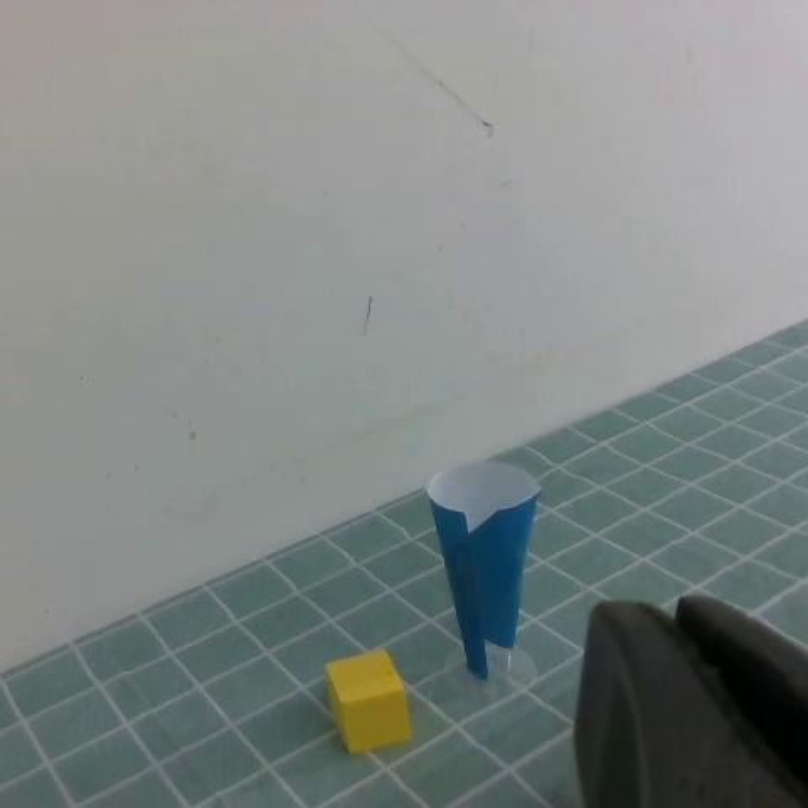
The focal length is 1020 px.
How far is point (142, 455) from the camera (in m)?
0.688
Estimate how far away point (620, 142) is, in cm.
82.3
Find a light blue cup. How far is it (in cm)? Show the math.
Position in the image: (480, 500)
Endpoints: (478, 464), (515, 630)
Apparent size = sqrt((515 - 478)**2 + (630 - 464)**2) = 170 px
Physical size ~ 10.0 cm
Depth = focal length * physical size / apparent size = 1020 * 10.0 / 170 = 60.0 cm
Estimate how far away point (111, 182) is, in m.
0.612
